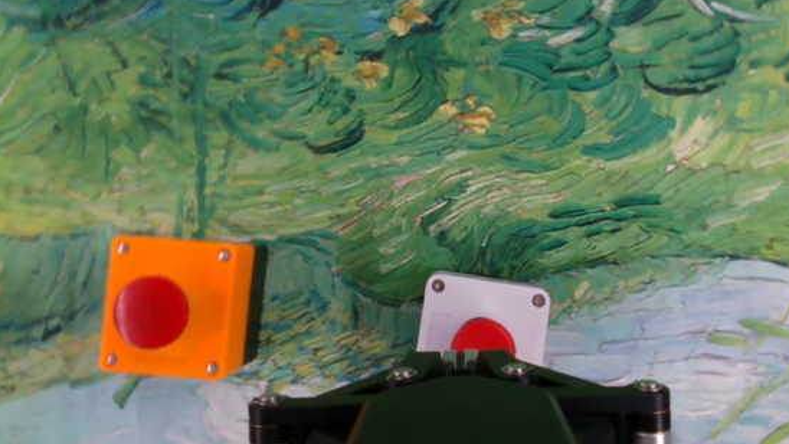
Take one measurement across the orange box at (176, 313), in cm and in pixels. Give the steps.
Physical size ≈ 7.7 cm
Edge pixels: (172, 375), (182, 240)
Apparent size = √((182 - 172)² + (375 - 240)²) = 135 px
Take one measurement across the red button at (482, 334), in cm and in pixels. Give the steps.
Physical size ≈ 3.0 cm
Edge pixels: (455, 333), (512, 337)
Apparent size = √((512 - 455)² + (337 - 333)²) = 57 px
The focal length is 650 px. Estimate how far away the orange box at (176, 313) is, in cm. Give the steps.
Depth = focal length × physical size / apparent size = 650 × 7.7 / 135 = 37.1 cm
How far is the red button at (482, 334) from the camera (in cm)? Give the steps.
Depth = focal length × physical size / apparent size = 650 × 3.0 / 57 = 34.2 cm
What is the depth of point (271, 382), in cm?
43.4
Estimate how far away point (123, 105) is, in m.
0.443
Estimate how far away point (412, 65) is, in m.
0.447
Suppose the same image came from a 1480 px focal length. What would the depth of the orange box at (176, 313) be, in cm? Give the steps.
Depth = focal length × physical size / apparent size = 1480 × 7.7 / 135 = 84.4 cm
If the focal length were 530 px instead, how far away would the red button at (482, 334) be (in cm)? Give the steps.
Depth = focal length × physical size / apparent size = 530 × 3.0 / 57 = 27.9 cm
